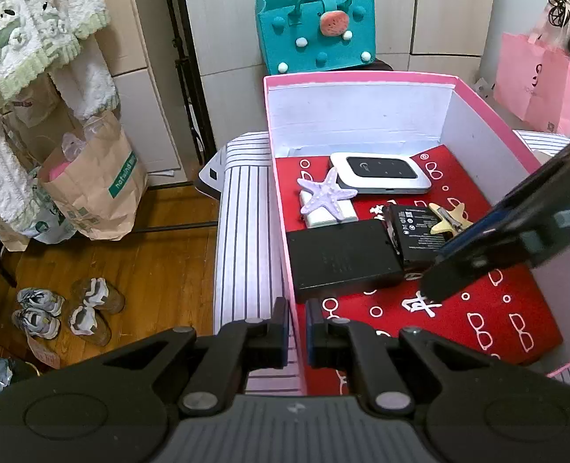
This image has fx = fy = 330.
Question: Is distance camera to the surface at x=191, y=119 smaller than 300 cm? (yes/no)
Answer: yes

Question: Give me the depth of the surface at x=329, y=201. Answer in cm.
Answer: From the lens, the surface at x=329, y=201 is about 28.2 cm away.

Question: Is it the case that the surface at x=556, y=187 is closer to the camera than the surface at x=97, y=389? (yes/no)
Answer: no

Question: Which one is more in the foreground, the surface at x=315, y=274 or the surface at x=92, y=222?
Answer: Of the surface at x=315, y=274 and the surface at x=92, y=222, nearest the camera position is the surface at x=315, y=274.

